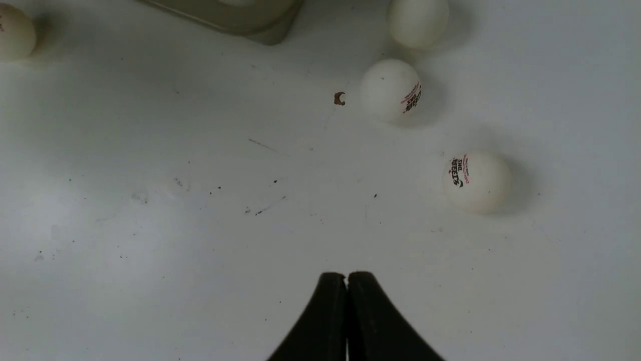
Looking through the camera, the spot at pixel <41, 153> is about 339 millimetres away.
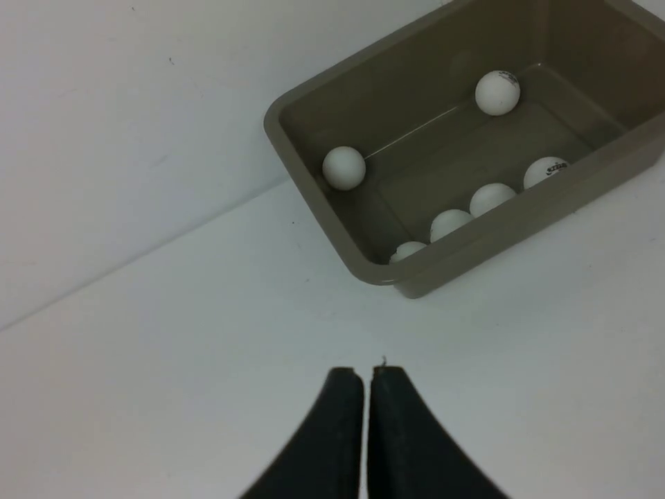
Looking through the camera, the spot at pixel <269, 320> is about 530 millimetres away.
